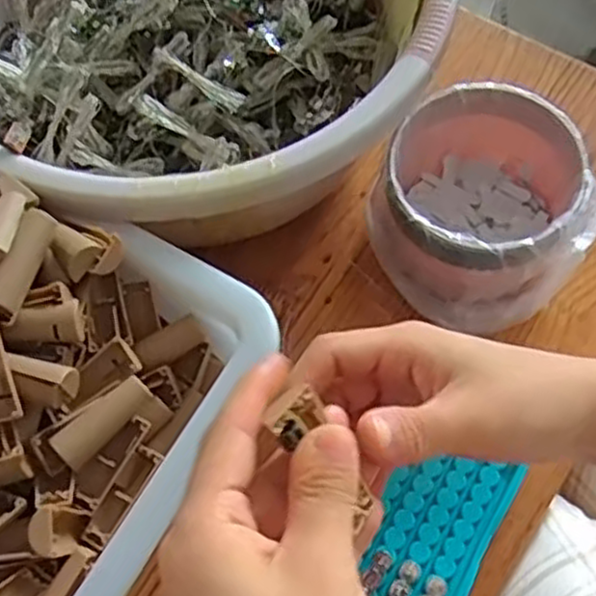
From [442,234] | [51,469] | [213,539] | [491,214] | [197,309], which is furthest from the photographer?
[491,214]

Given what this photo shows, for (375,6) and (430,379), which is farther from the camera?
(375,6)

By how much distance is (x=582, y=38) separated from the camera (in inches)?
40.87

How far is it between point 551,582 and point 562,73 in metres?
0.362

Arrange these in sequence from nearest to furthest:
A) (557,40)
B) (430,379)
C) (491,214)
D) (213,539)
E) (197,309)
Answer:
(213,539) → (430,379) → (197,309) → (491,214) → (557,40)

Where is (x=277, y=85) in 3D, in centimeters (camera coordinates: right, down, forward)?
(-1.3, -13.7, 48.6)

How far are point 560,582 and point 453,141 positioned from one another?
11.09 inches

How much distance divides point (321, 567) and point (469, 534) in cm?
24.5

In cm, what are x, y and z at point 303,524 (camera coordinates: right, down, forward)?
(0.2, 6.5, 21.3)

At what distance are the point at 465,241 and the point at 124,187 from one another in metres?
0.186

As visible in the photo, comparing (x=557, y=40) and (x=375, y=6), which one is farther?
(x=557, y=40)

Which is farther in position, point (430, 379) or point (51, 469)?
point (51, 469)

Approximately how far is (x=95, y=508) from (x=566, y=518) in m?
0.282

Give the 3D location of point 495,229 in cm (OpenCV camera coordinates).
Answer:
(13.1, -4.6, 49.9)

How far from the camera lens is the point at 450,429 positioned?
0.264 metres

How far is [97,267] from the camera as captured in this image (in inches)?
14.23

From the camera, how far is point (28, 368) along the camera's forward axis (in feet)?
1.104

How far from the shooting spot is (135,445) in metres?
0.356

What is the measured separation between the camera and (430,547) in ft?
1.370

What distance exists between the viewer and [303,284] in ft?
1.655

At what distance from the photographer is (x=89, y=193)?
37.7 cm

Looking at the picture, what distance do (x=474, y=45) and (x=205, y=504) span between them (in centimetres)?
46.9

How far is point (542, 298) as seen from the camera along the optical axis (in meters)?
0.474
